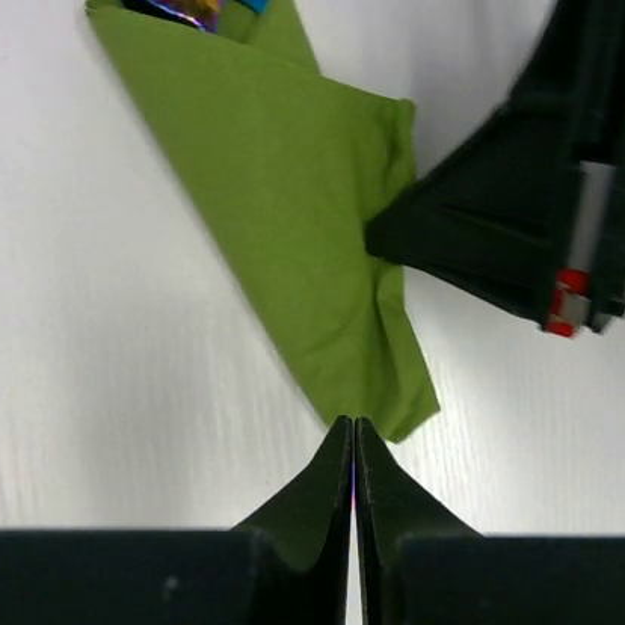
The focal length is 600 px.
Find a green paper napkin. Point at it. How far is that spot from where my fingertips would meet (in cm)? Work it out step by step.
Where the fingertips would meet: at (350, 438), depth ≈ 14.9 cm
Green paper napkin: at (287, 157), depth ≈ 21.8 cm
Forward = object depth - fingertip depth = 21.8 - 14.9 = 6.9 cm
Right of the fingertips ≈ -2.5 cm
Down from the fingertips ≈ -9.5 cm
Straight-line distance = √(forward² + right² + down²) = √(6.9² + (-2.5)² + (-9.5)²) = 12.0 cm
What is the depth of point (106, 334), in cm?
21.3
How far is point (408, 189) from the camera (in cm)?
21.2
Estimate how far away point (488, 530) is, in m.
0.26
